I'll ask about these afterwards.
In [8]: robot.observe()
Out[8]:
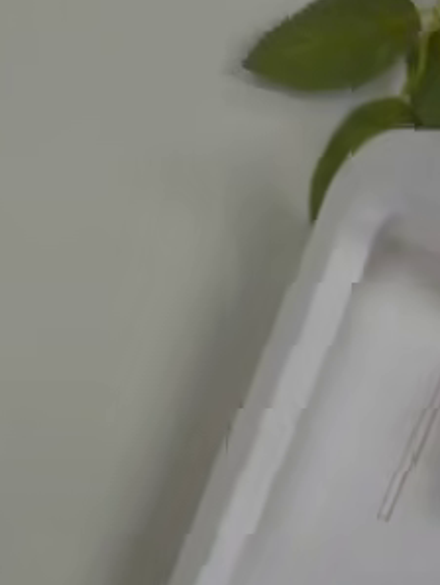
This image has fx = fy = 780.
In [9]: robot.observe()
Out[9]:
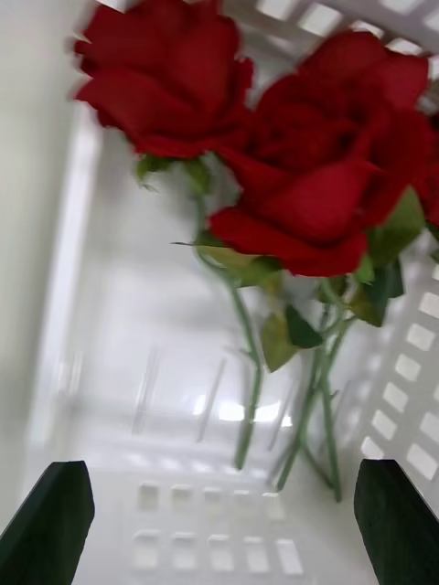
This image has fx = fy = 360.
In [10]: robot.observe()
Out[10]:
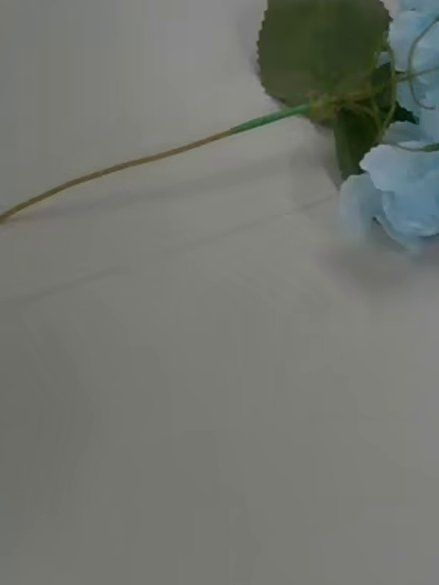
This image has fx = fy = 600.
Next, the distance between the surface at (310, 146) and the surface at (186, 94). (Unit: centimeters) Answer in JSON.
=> {"answer_cm": 8.9}
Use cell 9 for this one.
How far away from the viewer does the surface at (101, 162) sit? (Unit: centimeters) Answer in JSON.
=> {"answer_cm": 21.9}
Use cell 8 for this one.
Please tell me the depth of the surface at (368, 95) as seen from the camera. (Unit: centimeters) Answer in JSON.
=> {"answer_cm": 29.0}
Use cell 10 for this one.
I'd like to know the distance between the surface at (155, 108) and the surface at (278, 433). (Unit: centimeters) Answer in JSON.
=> {"answer_cm": 21.9}
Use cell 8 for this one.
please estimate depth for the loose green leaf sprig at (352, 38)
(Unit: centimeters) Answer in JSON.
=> {"answer_cm": 28.7}
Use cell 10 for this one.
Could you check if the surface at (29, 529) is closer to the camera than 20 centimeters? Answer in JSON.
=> {"answer": false}
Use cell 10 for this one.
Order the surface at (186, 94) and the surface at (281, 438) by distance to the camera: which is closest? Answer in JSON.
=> {"answer": "surface at (281, 438)"}
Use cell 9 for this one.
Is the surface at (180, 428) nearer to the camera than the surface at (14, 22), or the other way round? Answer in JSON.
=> {"answer": "surface at (14, 22)"}
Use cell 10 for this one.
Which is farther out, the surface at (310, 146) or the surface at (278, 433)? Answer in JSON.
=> {"answer": "surface at (310, 146)"}
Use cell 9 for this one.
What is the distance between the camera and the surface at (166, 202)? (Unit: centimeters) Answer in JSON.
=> {"answer_cm": 23.1}
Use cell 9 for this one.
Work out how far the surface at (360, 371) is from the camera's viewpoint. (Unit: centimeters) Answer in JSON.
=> {"answer_cm": 29.5}
